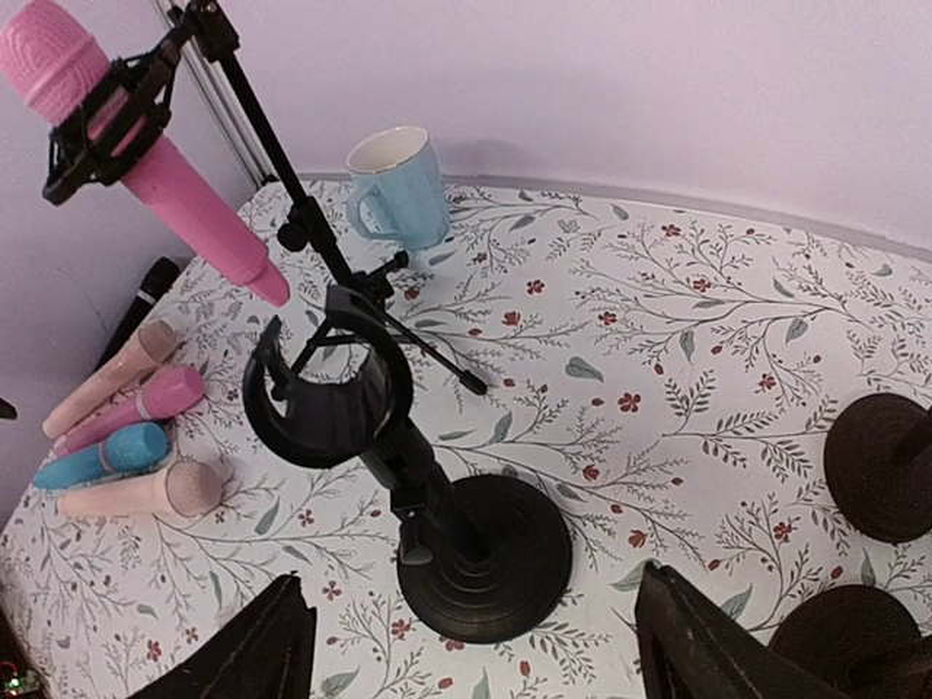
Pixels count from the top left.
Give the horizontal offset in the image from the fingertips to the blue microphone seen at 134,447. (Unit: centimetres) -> Left: 31.0 centimetres.
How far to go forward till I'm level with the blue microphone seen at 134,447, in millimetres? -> 247 millimetres.
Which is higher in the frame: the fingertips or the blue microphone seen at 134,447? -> The blue microphone seen at 134,447.
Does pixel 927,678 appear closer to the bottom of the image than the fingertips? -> Yes.
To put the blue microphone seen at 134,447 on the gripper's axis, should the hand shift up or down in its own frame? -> Down.
